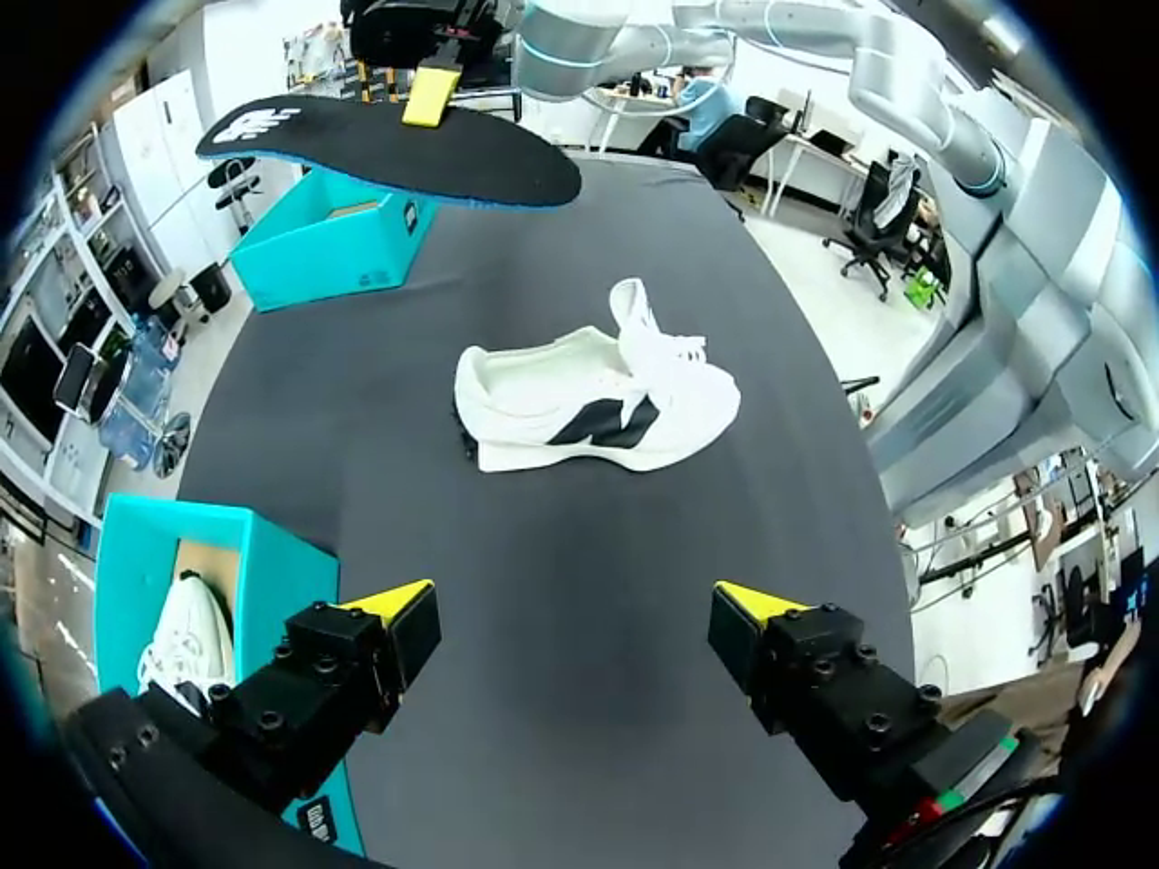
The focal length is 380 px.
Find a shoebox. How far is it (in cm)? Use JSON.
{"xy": [339, 236], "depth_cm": 39.6}
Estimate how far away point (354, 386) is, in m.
0.409
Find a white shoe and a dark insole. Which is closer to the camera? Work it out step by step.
White shoe: at (638, 402), depth ≈ 33.5 cm
Dark insole: at (477, 158), depth ≈ 16.0 cm
Comparison: 16.0 < 33.5
Closer: dark insole
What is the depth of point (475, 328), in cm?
46.5
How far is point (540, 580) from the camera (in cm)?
32.6
